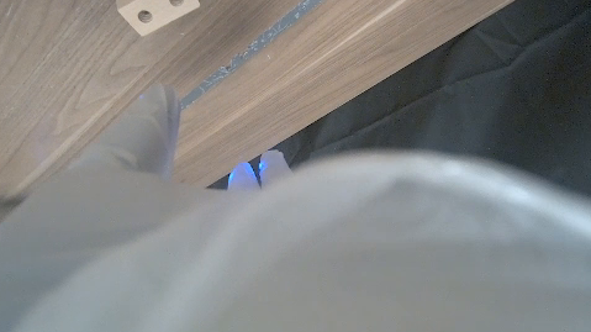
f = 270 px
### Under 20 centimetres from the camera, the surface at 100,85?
no

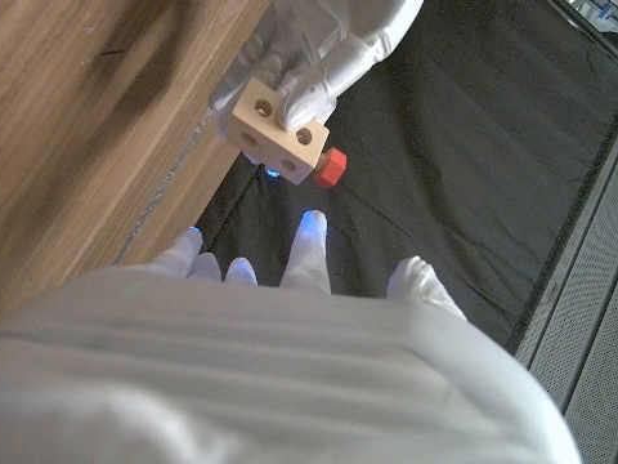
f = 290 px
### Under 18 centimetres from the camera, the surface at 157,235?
no

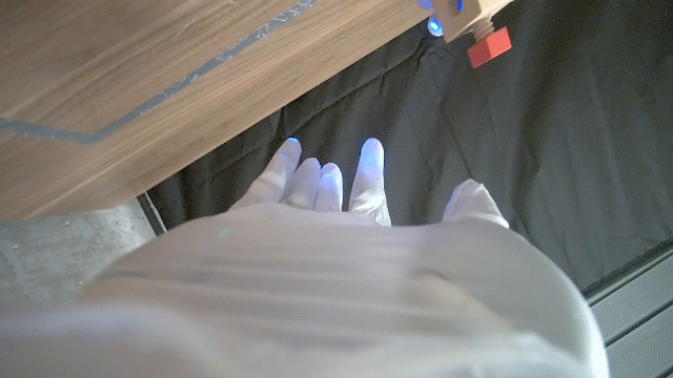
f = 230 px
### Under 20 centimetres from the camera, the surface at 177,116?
no

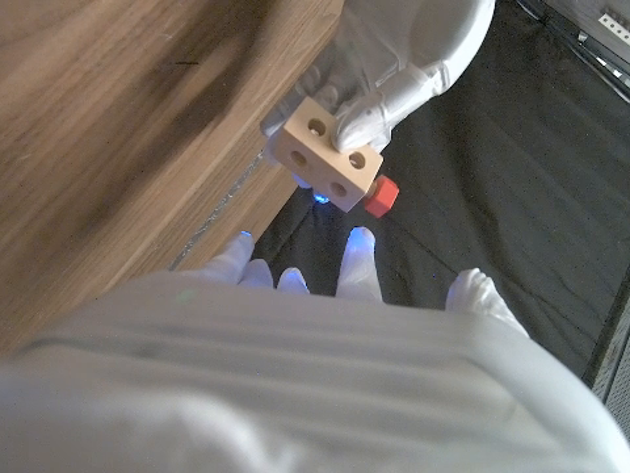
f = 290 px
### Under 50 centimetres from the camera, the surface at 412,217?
no

